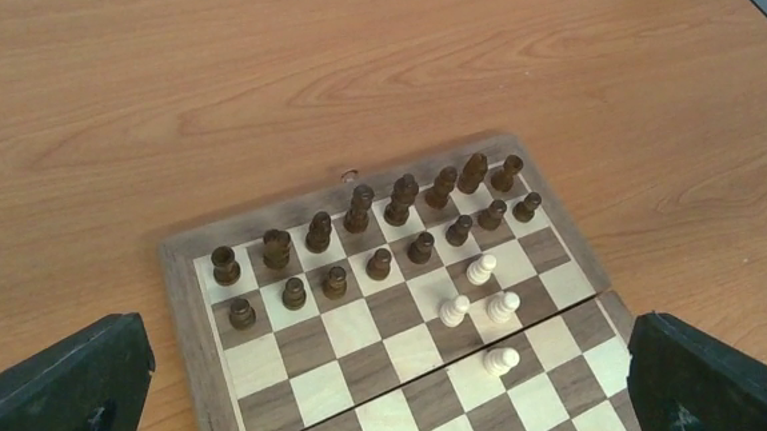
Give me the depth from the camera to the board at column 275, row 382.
~12.0 inches
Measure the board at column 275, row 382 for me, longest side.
~11.2 inches
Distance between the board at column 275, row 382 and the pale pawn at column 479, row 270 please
~5.8 inches
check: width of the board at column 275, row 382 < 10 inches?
Yes
